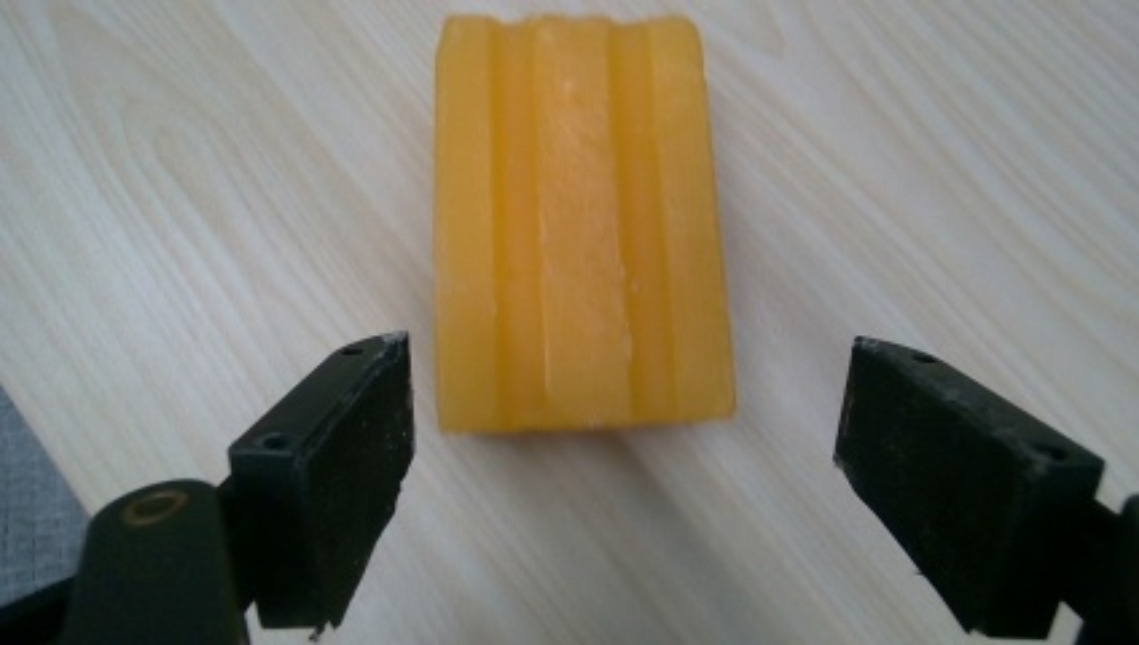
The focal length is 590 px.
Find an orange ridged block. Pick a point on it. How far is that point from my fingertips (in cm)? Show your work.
Where the fingertips would meet: at (614, 356), depth ≈ 11.2 cm
Orange ridged block: at (578, 224), depth ≈ 13.8 cm
Forward = object depth - fingertip depth = 13.8 - 11.2 = 2.6 cm
Right of the fingertips ≈ -0.6 cm
Down from the fingertips ≈ -3.0 cm
Total distance = sqrt(forward^2 + right^2 + down^2) = sqrt(2.6^2 + (-0.6)^2 + (-3.0)^2) = 4.0 cm
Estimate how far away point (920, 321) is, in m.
0.171
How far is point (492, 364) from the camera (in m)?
0.132
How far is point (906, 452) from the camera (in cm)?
8.0
